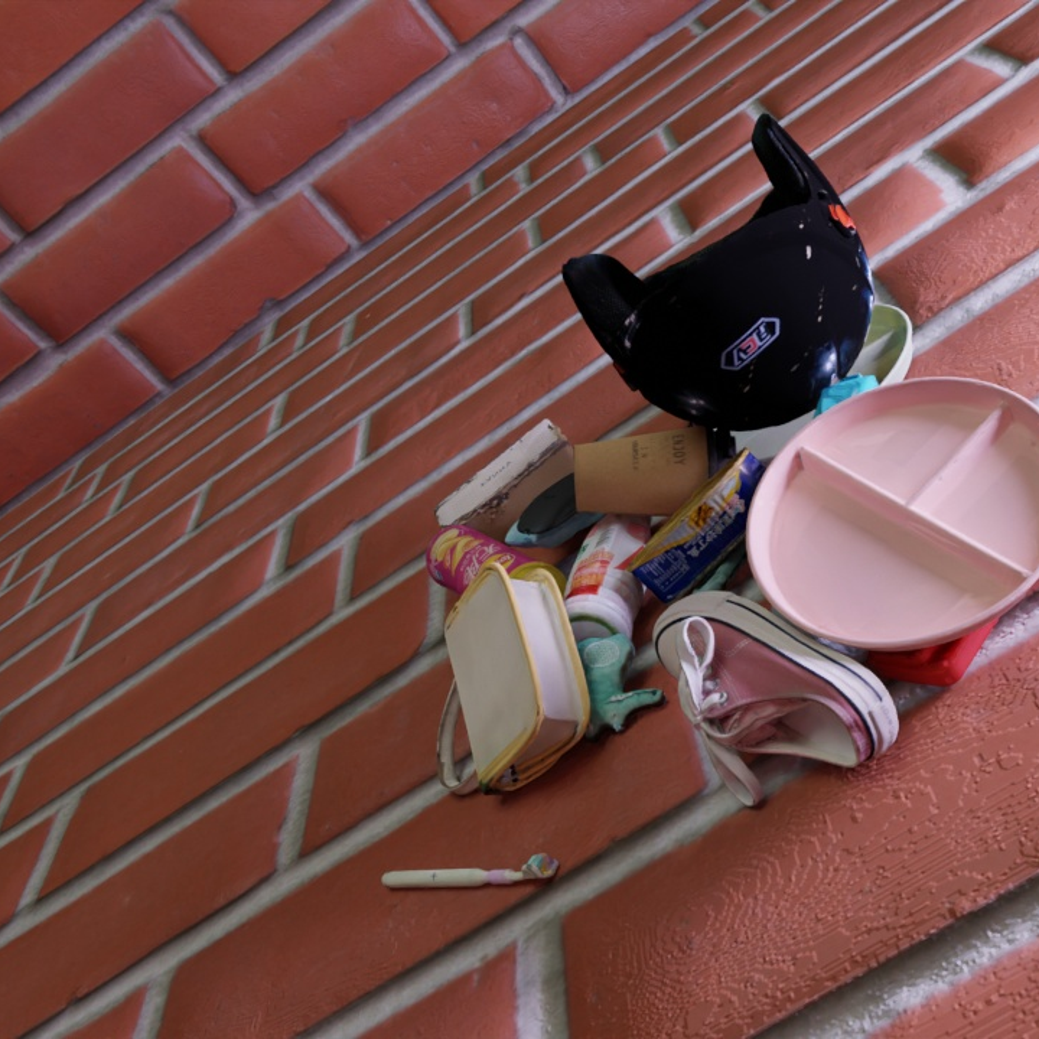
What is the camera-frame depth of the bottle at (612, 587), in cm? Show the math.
Edge pixels: (612, 517), (600, 638)
Real size across the view: about 10.9 cm
Size in pixels = sqrt((612 - 600)^2 + (638 - 517)^2) = 122 px
Focal length: about 1320 px
Distance = focal length * real size / size in pixels = 1320 * 10.9 / 122 = 117.9 cm
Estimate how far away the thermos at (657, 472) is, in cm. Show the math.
Edge pixels: (574, 486), (724, 465)
Real size across the view: about 13.6 cm
Size in pixels = sqrt((724 - 574)^2 + (486 - 465)^2) = 151 px
Distance = focal length * real size / size in pixels = 1320 * 13.6 / 151 = 118.9 cm
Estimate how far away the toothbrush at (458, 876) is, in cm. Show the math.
Edge pixels: (384, 886), (559, 865)
Real size across the view: about 13.5 cm
Size in pixels = sqrt((559 - 384)^2 + (886 - 865)^2) = 176 px
Distance = focal length * real size / size in pixels = 1320 * 13.5 / 176 = 101.2 cm
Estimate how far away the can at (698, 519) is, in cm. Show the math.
Edge pixels: (643, 587), (764, 466)
Real size across the view: about 14.4 cm
Size in pixels = sqrt((764 - 643)^2 + (587 - 466)^2) = 171 px
Distance = focal length * real size / size in pixels = 1320 * 14.4 / 171 = 111.2 cm
